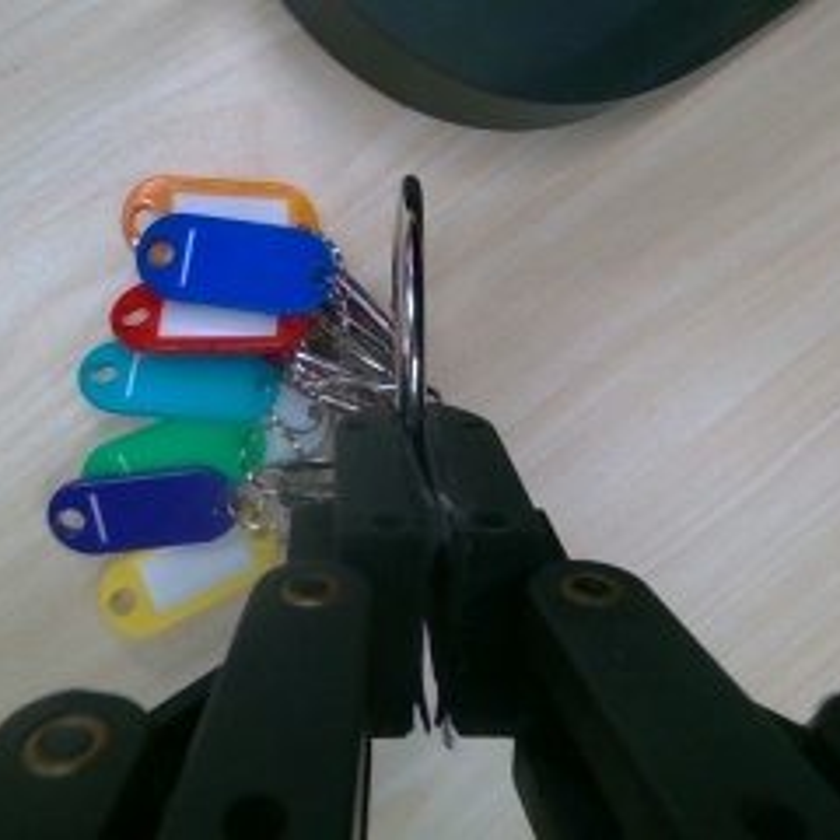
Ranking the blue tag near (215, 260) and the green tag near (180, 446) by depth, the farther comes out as the green tag.
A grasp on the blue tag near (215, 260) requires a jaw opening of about 1.8 cm.
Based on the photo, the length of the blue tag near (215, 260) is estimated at 4.3 cm.
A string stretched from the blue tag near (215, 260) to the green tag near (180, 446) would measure 4.9 cm.
